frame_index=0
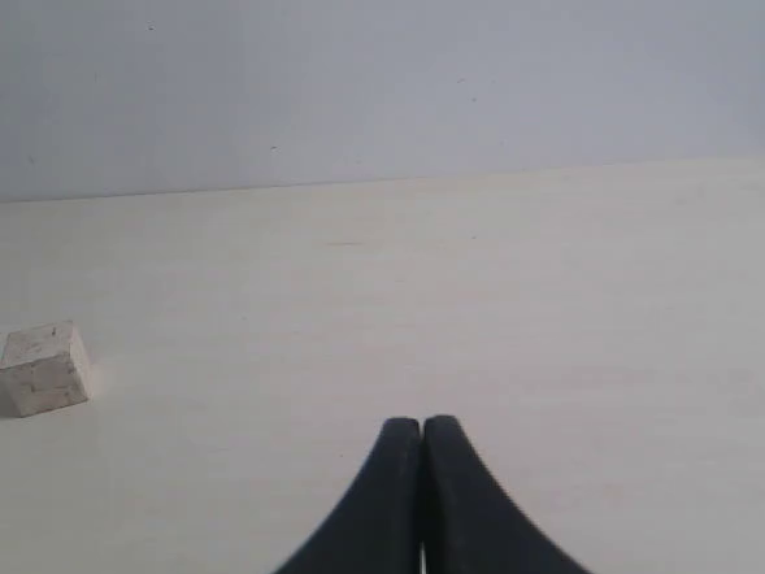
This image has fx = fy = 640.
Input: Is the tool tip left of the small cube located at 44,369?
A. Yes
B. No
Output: B. No
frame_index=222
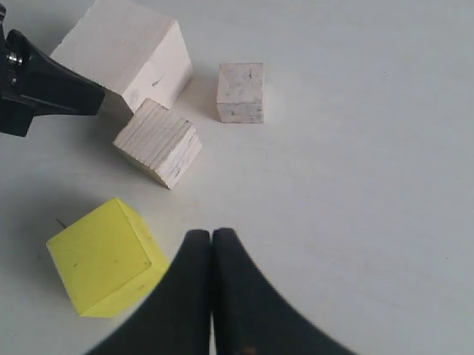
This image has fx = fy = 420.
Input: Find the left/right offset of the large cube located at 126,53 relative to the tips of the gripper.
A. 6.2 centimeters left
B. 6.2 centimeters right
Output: A. 6.2 centimeters left
